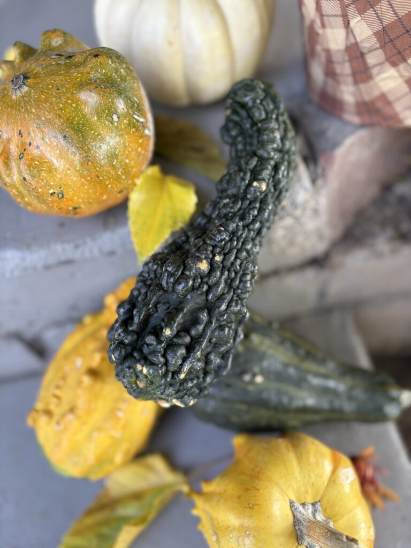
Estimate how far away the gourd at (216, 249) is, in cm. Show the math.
Endpoints: (282, 103), (136, 397)
Real size ≈ 26.8 cm
Size in the image = sqrt((282 - 136)^2 + (397 - 103)^2) = 328 px
Focal length ≈ 410 px
Depth = focal length * real size / size in the image = 410 * 26.8 / 328 = 33.5 cm
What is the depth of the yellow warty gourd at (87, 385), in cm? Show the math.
Endpoints: (135, 279), (46, 457)
Real size ≈ 19.2 cm
Size in the image = sqrt((135 - 46)^2 + (457 - 279)^2) = 199 px
Depth = focal length * real size / size in the image = 410 * 19.2 / 199 = 39.6 cm
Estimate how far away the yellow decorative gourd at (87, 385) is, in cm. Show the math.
Endpoints: (110, 292), (110, 474)
Real size ≈ 17.5 cm
Size in the image = 474 - 292 = 182 px
Depth = focal length * real size / size in the image = 410 * 17.5 / 182 = 39.4 cm
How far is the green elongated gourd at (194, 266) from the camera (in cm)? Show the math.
Endpoints: (270, 85), (144, 400)
Real size ≈ 27.7 cm
Size in the image = sqrt((270 - 144)^2 + (400 - 85)^2) = 339 px
Depth = focal length * real size / size in the image = 410 * 27.7 / 339 = 33.5 cm
